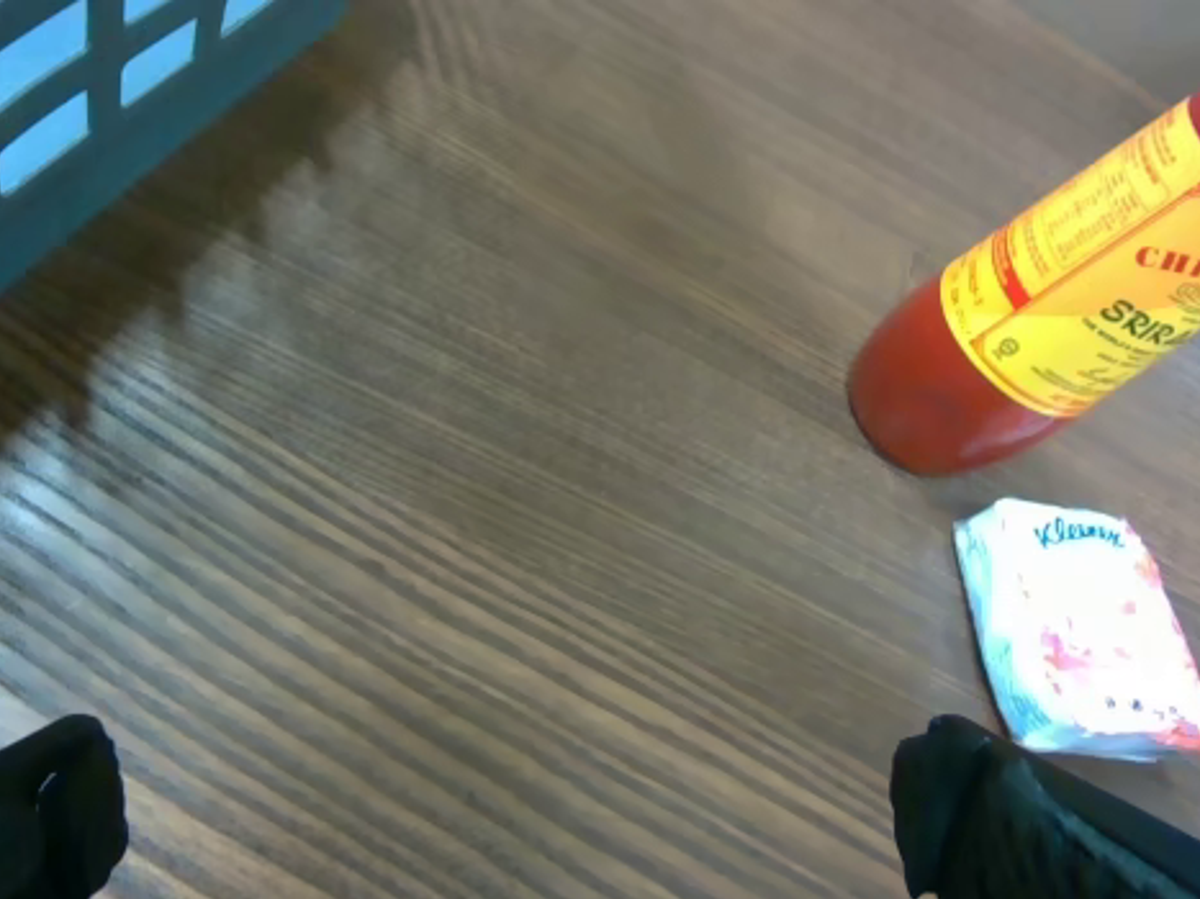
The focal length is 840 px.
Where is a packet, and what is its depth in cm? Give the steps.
Pixel: (1088, 658)
Endpoints: (1038, 504), (1119, 756)
Apparent size = sqrt((1119 - 1038)^2 + (756 - 504)^2) = 265 px
Physical size ≈ 7.5 cm
Depth = focal length * physical size / apparent size = 840 * 7.5 / 265 = 23.8 cm
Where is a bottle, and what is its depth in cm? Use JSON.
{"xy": [1167, 232], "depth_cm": 19.8}
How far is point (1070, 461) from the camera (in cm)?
31.7
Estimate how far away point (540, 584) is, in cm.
21.9
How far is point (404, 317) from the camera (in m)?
0.245
